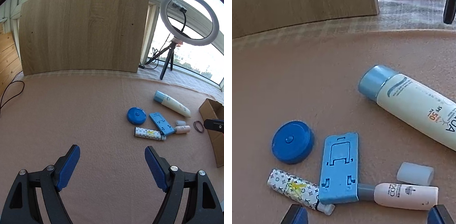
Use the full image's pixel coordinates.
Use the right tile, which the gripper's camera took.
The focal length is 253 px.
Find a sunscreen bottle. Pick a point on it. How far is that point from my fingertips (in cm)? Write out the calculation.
Where the fingertips would meet: at (368, 208), depth: about 12.9 cm
Sunscreen bottle: at (427, 116), depth: about 23.7 cm
Ahead = object depth - fingertip depth = 23.7 - 12.9 = 10.8 cm
Right of the fingertips: about 5.7 cm
Down from the fingertips: about -5.8 cm
Distance = sqrt(ahead^2 + right^2 + down^2) = sqrt(10.8^2 + 5.7^2 + (-5.8)^2) = 13.5 cm
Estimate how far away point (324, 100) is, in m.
0.308
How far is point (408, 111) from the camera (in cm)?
24.8
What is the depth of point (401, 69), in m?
0.300
